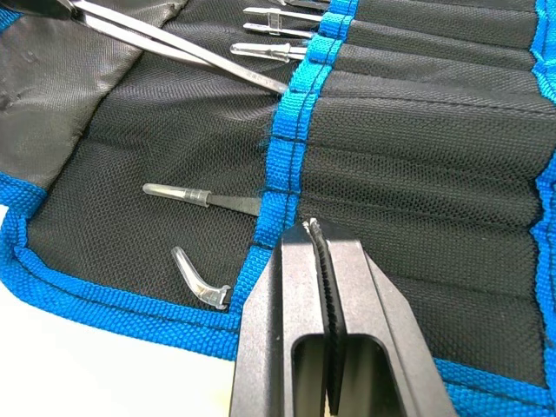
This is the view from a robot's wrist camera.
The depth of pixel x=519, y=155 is 96 mm.
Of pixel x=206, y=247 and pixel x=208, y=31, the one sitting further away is pixel x=208, y=31.
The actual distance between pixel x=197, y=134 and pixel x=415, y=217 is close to 78 mm.
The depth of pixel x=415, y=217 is 103 mm.
